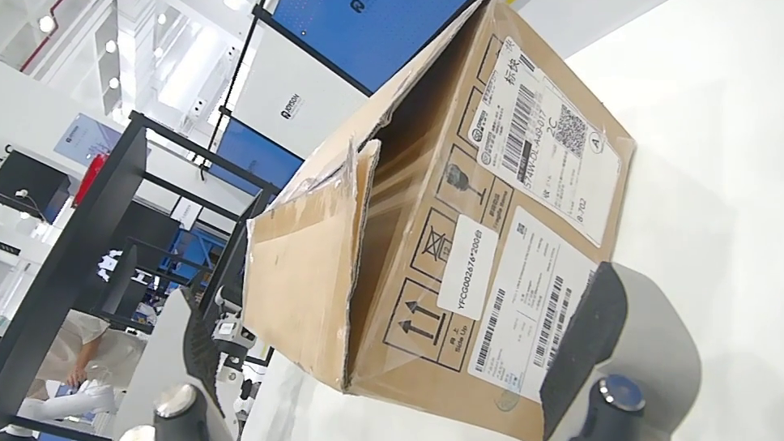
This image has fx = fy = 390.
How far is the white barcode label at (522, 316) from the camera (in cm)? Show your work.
Real span ≈ 10.0 cm
Opposite edges: (494, 383), (557, 235)
Apparent span = √((557 − 494)² + (383 − 235)²) = 161 px
Distance = focal length × real span ÷ apparent span = 390 × 10.0 ÷ 161 = 24.2 cm
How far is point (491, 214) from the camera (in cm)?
22.2
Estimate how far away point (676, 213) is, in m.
0.251
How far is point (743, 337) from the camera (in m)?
0.195
